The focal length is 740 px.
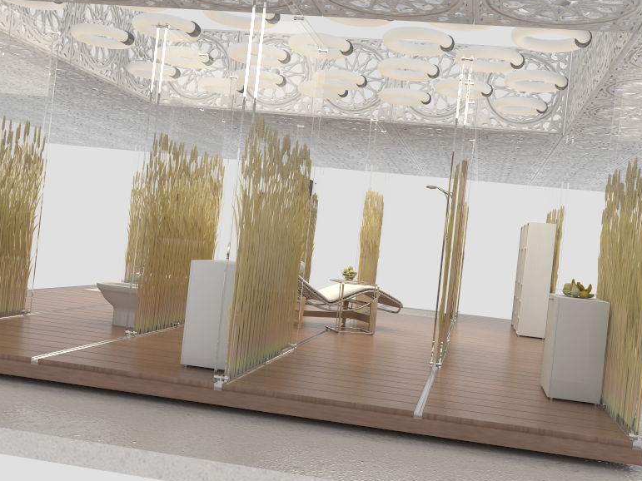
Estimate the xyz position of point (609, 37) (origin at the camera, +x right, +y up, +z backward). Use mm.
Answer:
(2751, 1939, -6915)

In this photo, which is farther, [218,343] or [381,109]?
[381,109]

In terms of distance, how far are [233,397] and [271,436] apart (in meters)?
0.51

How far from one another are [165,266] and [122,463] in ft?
10.1

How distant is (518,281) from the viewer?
10302 mm

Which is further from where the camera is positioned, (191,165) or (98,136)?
(98,136)

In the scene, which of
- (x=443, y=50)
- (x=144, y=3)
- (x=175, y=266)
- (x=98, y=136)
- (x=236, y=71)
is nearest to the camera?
(x=144, y=3)

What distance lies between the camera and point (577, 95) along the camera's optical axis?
9.13m

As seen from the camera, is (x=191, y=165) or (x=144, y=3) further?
(x=191, y=165)

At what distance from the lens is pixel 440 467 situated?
3.83 m

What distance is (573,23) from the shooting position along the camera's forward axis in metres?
5.54

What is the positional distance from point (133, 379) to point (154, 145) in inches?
88.0

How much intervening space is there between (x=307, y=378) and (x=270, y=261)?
2.87ft

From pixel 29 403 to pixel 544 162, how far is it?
35.5 feet

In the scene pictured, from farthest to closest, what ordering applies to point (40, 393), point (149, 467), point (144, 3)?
point (144, 3) > point (40, 393) > point (149, 467)

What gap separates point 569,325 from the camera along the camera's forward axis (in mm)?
5125

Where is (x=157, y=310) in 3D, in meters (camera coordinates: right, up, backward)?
(-1.43, -0.62, -6.56)

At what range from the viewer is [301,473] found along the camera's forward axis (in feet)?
11.5

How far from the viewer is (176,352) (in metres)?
5.62

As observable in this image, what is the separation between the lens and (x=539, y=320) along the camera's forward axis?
927 centimetres

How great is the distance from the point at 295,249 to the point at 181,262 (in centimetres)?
146

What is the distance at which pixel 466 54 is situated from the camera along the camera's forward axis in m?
7.58

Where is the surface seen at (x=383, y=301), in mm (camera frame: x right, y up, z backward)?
(749, -733, -8813)
